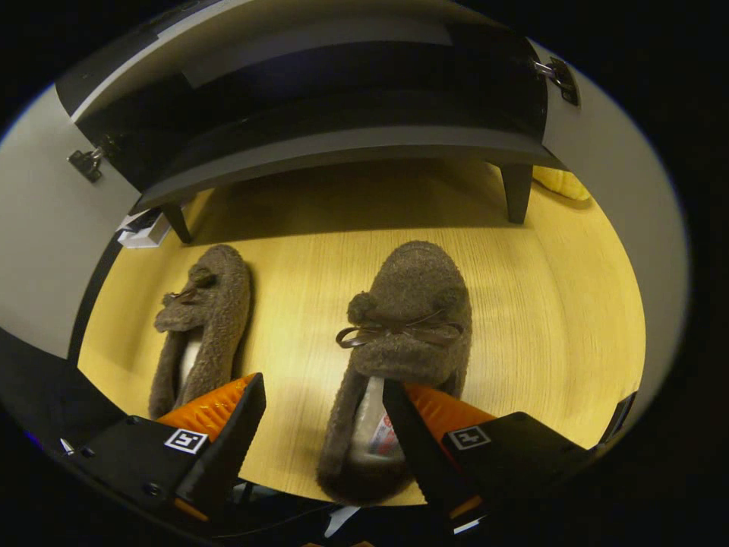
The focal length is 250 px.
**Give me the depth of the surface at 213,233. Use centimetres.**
around 28.9 centimetres

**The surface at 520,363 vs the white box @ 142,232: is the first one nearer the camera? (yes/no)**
yes

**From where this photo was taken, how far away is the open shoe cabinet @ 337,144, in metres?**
around 0.163 metres

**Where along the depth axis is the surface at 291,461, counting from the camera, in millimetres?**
around 139 millimetres

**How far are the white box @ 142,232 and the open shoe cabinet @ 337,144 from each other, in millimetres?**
around 390 millimetres

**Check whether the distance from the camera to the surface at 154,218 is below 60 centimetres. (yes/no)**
yes

